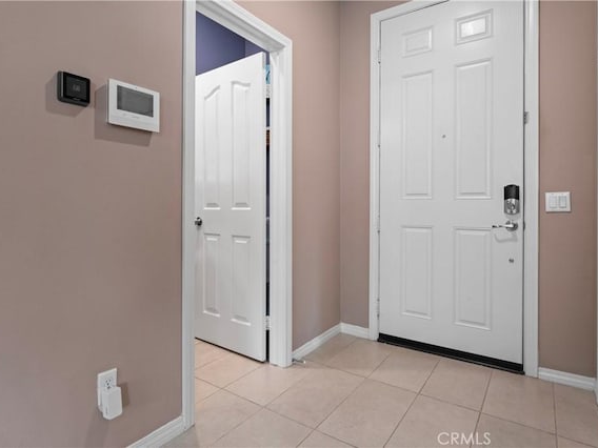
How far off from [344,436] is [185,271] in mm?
995

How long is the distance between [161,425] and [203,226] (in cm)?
139

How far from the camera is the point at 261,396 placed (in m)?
1.88

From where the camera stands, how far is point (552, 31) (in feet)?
6.75

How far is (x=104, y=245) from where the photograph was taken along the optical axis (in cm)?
130

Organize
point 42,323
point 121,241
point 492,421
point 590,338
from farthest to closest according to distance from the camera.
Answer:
point 590,338
point 492,421
point 121,241
point 42,323

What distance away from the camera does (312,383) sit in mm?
2040

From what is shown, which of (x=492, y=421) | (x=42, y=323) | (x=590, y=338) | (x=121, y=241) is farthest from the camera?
(x=590, y=338)

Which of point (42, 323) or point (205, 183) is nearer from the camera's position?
point (42, 323)

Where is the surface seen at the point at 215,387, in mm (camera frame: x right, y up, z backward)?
(-464, -905, -1980)

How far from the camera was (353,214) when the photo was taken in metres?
2.78

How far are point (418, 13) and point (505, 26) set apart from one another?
0.58 metres

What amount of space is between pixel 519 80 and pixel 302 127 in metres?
1.30

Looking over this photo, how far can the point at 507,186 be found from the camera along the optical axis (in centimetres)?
215

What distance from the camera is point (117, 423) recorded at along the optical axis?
1.35m

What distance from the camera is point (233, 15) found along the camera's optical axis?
182cm

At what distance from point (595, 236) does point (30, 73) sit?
2.62m

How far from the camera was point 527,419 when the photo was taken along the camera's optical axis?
5.61 feet

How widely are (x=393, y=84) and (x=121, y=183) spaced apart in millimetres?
2001

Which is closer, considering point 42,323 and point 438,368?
point 42,323

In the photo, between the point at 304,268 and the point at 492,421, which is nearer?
the point at 492,421

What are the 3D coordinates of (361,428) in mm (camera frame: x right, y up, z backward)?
(279, -916, -1622)

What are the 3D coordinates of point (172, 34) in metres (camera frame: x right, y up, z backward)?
(-0.54, 0.80, -1.51)
